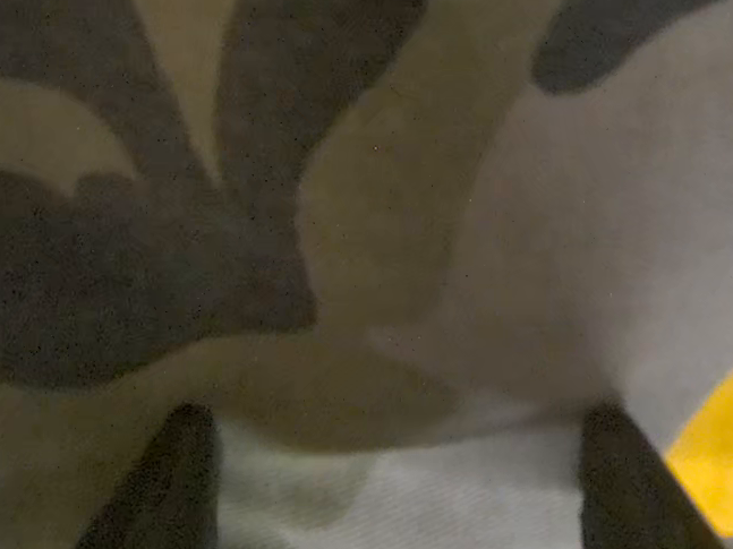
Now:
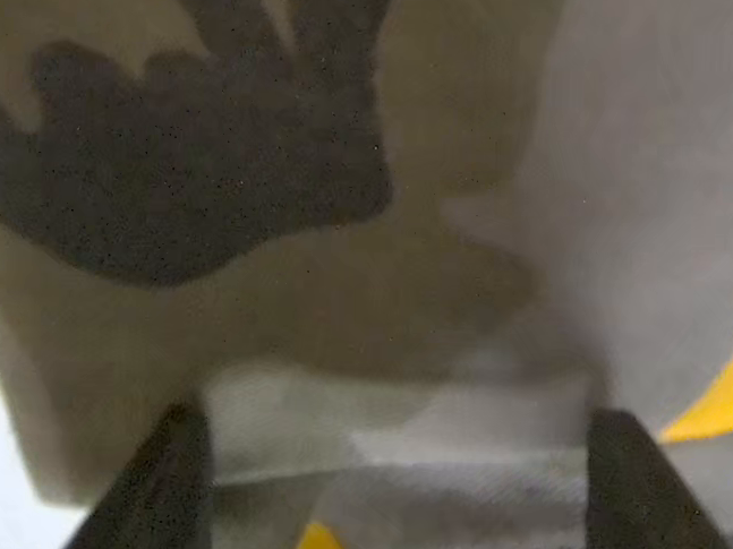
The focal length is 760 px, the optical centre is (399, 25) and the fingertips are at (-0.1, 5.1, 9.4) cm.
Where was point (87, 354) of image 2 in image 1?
[13, 464]
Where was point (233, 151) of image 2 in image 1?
[164, 265]
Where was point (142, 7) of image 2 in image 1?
[72, 134]
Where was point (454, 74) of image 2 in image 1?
[372, 225]
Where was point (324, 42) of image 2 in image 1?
[249, 184]
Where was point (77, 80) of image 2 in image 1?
[6, 202]
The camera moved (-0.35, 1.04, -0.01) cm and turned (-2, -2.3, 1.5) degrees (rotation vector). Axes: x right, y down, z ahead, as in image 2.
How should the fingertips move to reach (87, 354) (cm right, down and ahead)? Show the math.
In image 1: (13, 464)
Lens distortion: small
Corrected for the turn = (13, 464) rotated by (2, 2.3, -1.5) degrees = (68, 431)
Shift in y = 431 - 354 = 77 px
Pixels from centre = 431 - 25 = 406 px
Depth = (focal length · move down - pixels from centre · move ahead) / shift = (760 · 1.04 - 406 · (-0.01)) / 77 = (790.4 - (-4.06)) / 77 = 794.46 / 77 = 10.3 cm
Right of the camera ≈ -4.2 cm
Down from the camera ≈ 4.2 cm
From the fingertips = (right, down, depth) - fingertips = (-4.2, 4.2, 10.3) - (-0.1, 5.1, 9.4) = (-4.1, -0.9, 0.9) cm
If I closed now, would that point be between the fingertips? maybe
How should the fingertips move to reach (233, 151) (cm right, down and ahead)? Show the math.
In image 1: (164, 265)
Lens distortion: small
Corrected for the turn = (164, 265) rotated by (2, 2.3, -1.5) degrees = (205, 239)
Shift in y = 239 - 151 = 88 px
Pixels from centre = 239 - 25 = 214 px
Depth = (focal length · move down - pixels from centre · move ahead) / shift = (760 · 1.04 - 214 · (-0.01)) / 88 = (790.4 - (-2.14)) / 88 = 792.54 / 88 = 9.0 cm
Right of the camera = (x - centre x) · depth / focal length = (233 - 399) · 9.0 / 760 = -2.0 cm
Down from the camera = (y - centre y) · depth / focal length = (151 - 25) · 9.0 / 760 = 1.5 cm
From the fingertips = (right, down, depth) - fingertips = (-2.0, 1.5, 9.0) - (-0.1, 5.1, 9.4) = (-1.9, -3.6, -0.4) cm
If I closed now, would that point be between the fingertips? no
